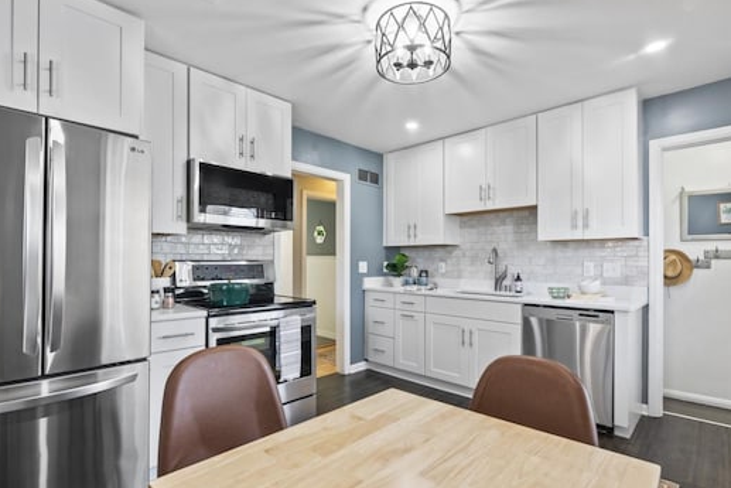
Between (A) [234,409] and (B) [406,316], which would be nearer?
(A) [234,409]

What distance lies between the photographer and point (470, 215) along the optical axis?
13.8ft

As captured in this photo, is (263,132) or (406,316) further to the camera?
(406,316)

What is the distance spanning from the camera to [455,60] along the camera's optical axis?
250 cm

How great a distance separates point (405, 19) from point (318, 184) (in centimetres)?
409

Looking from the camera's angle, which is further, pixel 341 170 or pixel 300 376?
pixel 341 170

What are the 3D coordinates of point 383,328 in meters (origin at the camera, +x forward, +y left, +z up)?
(4.16, -0.20, -0.92)

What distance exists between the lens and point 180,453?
1253mm

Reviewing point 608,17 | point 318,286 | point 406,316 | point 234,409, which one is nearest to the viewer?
point 234,409

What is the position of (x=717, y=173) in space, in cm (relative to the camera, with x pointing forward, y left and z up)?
(333, -310, 62)

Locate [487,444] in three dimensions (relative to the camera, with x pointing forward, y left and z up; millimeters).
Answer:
(1059, -338, -558)

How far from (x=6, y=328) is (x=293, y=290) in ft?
14.0

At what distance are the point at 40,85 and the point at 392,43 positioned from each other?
1.63 m

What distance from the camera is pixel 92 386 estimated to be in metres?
1.74

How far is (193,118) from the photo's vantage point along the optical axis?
2.69 metres

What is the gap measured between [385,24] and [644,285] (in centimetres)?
276

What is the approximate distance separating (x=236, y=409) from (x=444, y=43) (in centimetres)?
188

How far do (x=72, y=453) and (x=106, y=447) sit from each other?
13 cm

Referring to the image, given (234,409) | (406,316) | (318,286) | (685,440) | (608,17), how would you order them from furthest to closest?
(318,286) > (406,316) > (685,440) > (608,17) > (234,409)

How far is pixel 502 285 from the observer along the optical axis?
3781 millimetres

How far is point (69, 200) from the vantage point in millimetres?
1743

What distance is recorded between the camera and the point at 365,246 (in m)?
4.46

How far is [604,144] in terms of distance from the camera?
299cm
